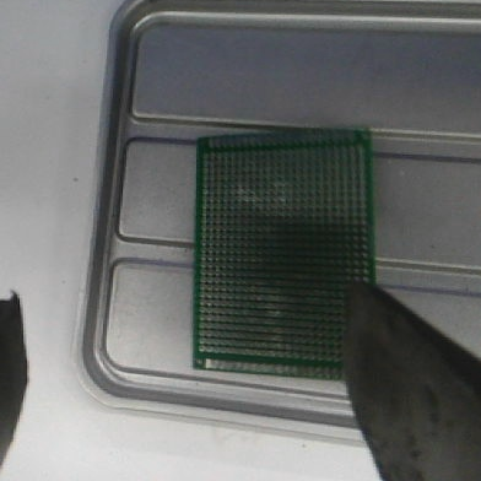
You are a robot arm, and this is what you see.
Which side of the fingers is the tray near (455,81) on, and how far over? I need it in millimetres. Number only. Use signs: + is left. -95
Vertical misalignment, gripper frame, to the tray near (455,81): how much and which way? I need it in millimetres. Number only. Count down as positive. -26
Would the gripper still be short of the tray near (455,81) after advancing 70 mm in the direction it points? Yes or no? Yes.
